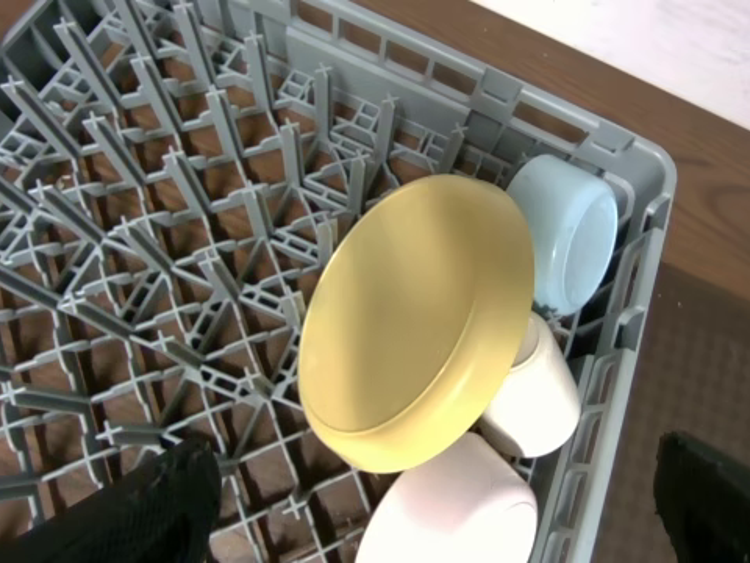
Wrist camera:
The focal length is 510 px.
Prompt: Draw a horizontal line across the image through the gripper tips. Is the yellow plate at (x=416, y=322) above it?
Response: Yes.

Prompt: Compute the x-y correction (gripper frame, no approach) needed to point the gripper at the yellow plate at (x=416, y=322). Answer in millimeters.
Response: 7 millimeters left and 62 millimeters down.

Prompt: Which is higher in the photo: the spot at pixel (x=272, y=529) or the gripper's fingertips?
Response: The gripper's fingertips.

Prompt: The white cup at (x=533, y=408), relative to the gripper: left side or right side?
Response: Right.

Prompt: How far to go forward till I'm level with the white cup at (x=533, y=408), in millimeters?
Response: ~177 millimeters.

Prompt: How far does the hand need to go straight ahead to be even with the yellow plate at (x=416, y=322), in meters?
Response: ~0.156 meters.

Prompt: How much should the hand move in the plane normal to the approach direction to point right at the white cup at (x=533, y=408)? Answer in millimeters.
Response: 63 millimeters right and 136 millimeters down.

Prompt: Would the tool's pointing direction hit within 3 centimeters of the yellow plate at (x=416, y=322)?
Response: No.

